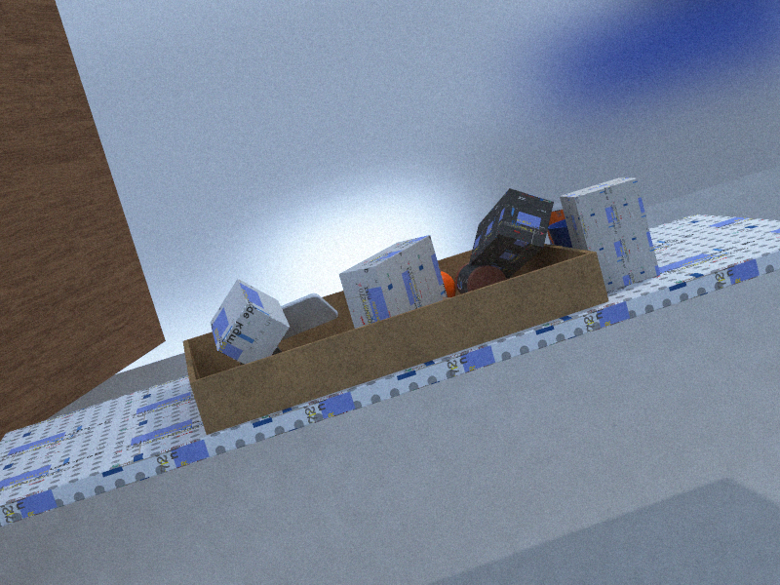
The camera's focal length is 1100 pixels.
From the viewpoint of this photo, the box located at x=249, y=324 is 5 ft away.
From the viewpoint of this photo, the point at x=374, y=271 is 5 ft away.
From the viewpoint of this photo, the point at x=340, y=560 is 8 ft away.
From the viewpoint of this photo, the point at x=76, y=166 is 20 ft away.
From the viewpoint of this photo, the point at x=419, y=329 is 5 ft away.
